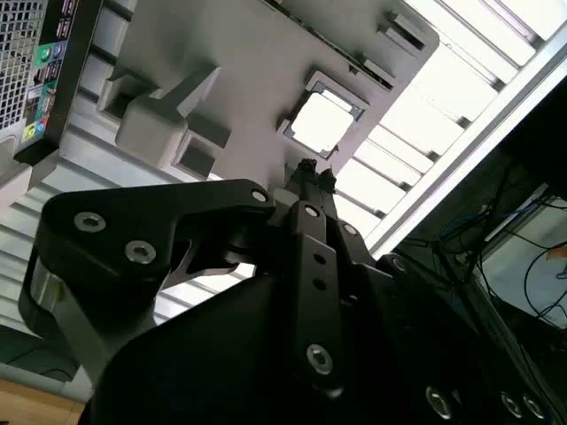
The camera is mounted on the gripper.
sensor-to-point at (142, 175) distance = 36 cm.
distance camera to the cpu at (323, 121) = 30 cm.
range delta the point at (515, 134) minus the point at (84, 291) = 111 cm.
camera range to the point at (358, 16) = 27 cm.
sensor-to-point at (25, 395) distance = 79 cm.
